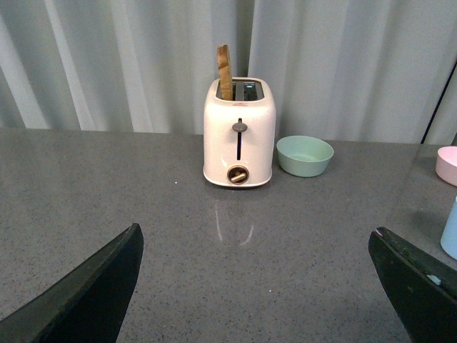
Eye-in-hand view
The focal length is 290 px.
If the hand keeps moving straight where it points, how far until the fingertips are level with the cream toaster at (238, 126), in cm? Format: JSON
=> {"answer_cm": 34.7}
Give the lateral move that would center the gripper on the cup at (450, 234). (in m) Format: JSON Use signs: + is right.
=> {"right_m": 0.313}
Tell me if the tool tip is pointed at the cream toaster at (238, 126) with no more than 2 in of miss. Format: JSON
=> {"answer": false}
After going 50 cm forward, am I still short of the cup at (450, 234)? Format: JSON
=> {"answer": false}
